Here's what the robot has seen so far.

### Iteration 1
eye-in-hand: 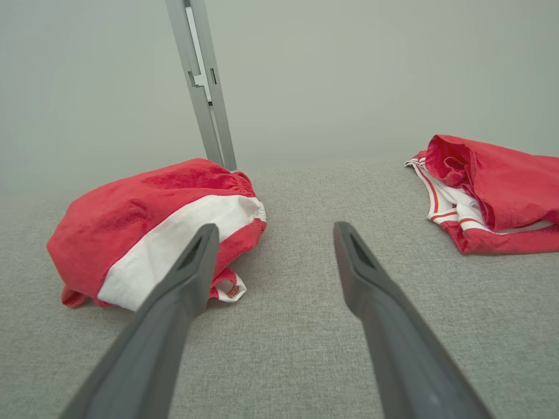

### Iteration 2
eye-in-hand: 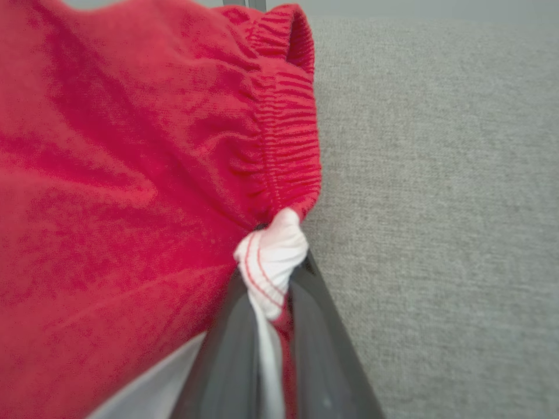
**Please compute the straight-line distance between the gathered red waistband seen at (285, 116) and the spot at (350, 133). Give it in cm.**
My estimate is 3.8 cm.

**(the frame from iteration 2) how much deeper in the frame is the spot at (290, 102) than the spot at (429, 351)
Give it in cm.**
The spot at (290, 102) is farther by 2.6 cm.

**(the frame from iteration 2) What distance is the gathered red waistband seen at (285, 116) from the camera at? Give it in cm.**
Its depth is about 10.8 cm.

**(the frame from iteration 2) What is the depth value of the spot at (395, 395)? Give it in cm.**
That's 7.7 cm.

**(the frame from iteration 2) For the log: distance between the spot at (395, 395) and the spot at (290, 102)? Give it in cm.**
My estimate is 9.9 cm.

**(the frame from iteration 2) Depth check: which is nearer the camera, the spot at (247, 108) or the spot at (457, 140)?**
The closer one is the spot at (247, 108).

